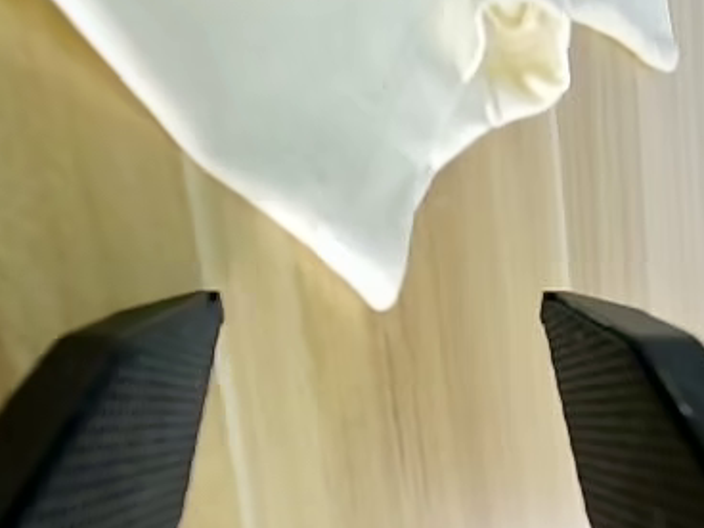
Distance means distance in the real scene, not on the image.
The spot at x=278, y=280 and the spot at x=595, y=483 sit about 3 inches from each other.
The spot at x=90, y=253 and the spot at x=364, y=335 sit about 3 inches from each other.
The spot at x=178, y=203 and the spot at x=276, y=236 sit about 1 inch from each other.
Seen from the camera, the spot at x=90, y=253 lies at a depth of 4 inches.
Between the spot at x=178, y=203 and the spot at x=595, y=483, the nearer to the camera turns out to be the spot at x=595, y=483.
